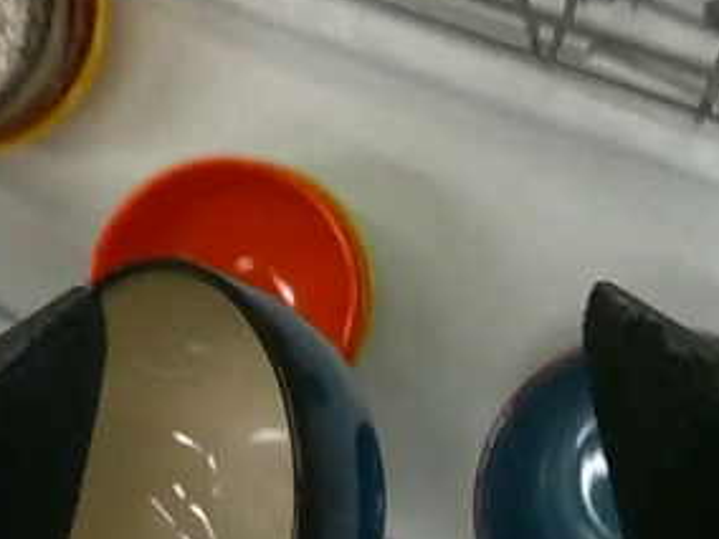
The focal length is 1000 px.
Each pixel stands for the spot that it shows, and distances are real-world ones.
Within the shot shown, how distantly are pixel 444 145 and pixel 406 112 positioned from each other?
0.024 m

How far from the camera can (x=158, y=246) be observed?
16.88 inches

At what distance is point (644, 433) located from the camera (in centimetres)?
12.1

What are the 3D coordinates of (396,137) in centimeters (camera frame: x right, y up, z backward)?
(1.7, 6.2, -46.2)

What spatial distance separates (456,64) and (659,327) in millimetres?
349

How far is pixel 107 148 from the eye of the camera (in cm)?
49.7

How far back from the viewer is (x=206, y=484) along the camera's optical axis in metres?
0.298

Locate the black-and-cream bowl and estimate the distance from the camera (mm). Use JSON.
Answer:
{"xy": [211, 527], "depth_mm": 300}

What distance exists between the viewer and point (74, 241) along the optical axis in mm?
503

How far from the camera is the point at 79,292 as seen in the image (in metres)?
0.140

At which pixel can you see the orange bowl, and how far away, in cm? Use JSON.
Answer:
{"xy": [239, 249], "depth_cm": 43.7}

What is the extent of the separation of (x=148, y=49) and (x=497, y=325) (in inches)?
8.58

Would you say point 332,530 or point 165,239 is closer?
point 332,530

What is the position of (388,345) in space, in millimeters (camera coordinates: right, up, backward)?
(13, -34, -466)

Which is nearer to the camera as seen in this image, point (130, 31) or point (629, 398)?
point (629, 398)

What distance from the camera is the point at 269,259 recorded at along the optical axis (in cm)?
43.5

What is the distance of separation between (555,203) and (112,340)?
0.751 ft

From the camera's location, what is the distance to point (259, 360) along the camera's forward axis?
28.6cm

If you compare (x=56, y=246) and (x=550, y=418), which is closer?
(x=550, y=418)
